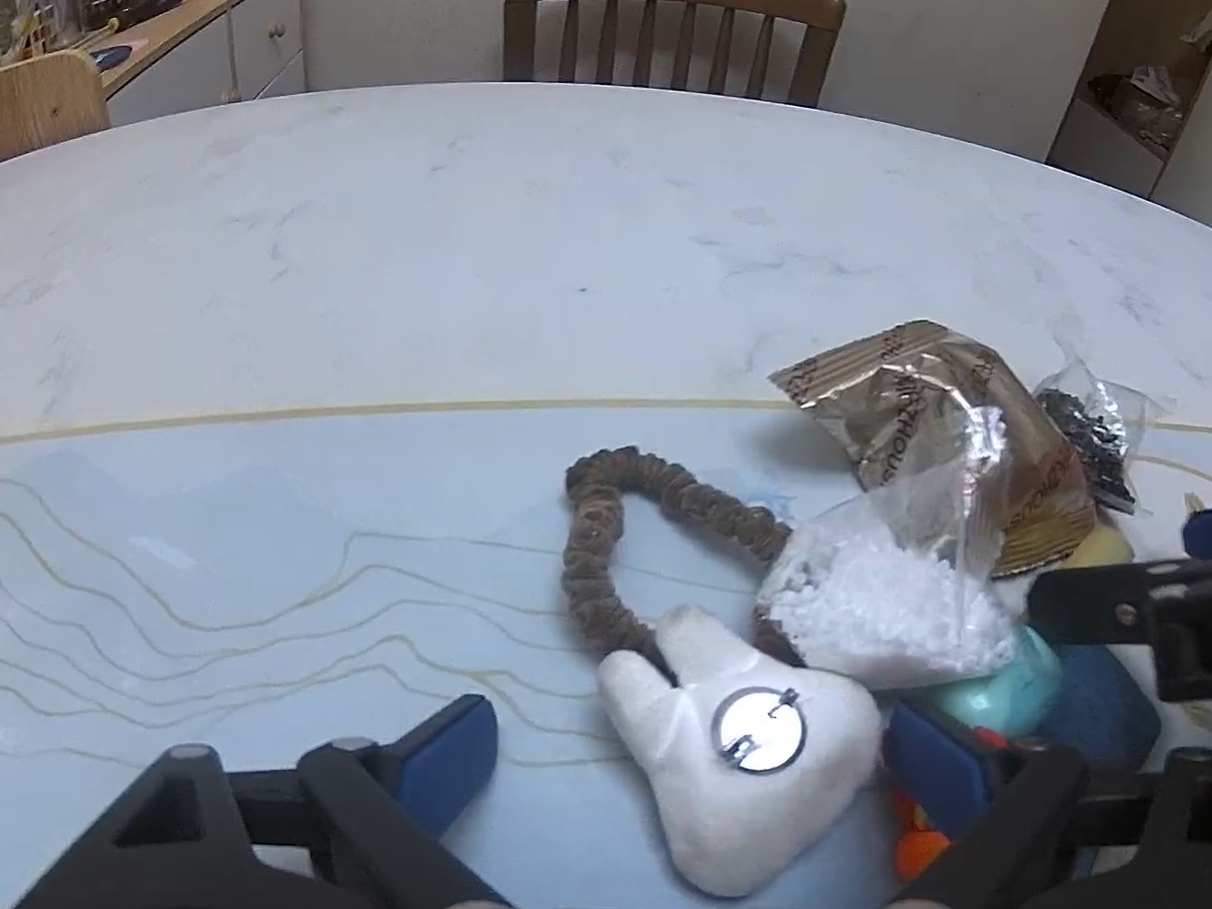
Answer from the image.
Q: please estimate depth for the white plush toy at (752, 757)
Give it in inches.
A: 4.9 in
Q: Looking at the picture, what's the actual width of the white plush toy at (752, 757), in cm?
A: 4.0 cm
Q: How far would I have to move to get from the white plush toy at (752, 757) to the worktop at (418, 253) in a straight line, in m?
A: 0.222 m
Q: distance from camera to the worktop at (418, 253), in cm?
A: 24.9 cm
